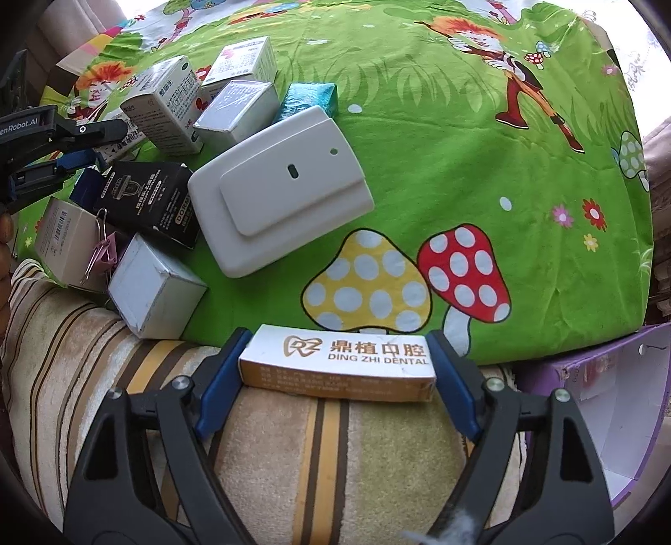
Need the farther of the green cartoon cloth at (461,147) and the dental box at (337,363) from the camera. green cartoon cloth
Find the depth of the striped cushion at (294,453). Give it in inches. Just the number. 2.8
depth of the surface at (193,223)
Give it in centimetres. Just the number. 13.4
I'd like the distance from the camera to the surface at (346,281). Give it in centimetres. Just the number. 13.1
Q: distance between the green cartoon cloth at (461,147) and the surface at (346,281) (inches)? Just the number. 4.7
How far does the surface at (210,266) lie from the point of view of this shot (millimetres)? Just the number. 137
